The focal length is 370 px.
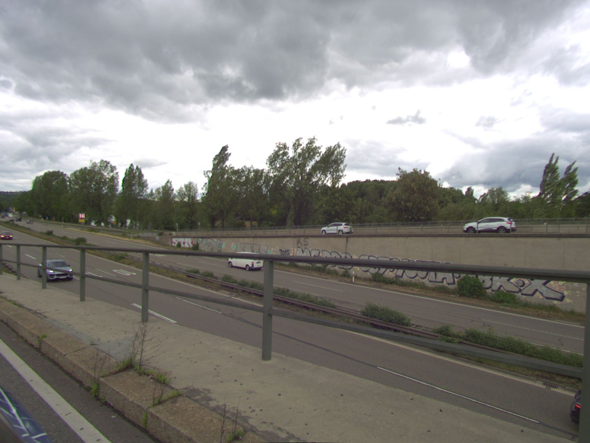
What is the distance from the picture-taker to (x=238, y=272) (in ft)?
142

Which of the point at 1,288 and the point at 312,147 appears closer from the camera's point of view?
the point at 1,288

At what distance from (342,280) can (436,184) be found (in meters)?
17.6

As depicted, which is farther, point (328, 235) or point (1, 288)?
point (328, 235)

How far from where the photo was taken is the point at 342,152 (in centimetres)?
6511

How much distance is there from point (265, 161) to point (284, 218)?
1175 centimetres

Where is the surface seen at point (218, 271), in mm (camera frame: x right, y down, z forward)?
(-8993, 5659, 43169)

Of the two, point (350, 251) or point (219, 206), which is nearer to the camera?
point (350, 251)

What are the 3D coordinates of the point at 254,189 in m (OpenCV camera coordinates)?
(-6.95, -5.30, 62.77)

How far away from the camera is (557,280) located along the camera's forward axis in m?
27.5

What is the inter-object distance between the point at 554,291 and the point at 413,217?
60.5ft

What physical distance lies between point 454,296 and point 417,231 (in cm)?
1143

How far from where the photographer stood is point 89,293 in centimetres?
2918

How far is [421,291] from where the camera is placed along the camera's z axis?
33668 millimetres

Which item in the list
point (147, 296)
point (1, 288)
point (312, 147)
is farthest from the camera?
point (312, 147)

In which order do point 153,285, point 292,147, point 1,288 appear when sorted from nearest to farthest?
point 1,288
point 153,285
point 292,147

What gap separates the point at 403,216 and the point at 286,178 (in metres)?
29.1

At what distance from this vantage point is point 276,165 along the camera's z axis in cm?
6735

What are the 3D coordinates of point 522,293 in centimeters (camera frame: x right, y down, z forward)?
(1813, 558, 2906)

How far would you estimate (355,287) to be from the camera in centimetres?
3573

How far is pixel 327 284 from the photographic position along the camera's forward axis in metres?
36.9

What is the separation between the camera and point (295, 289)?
33.7m

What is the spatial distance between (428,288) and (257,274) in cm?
1855
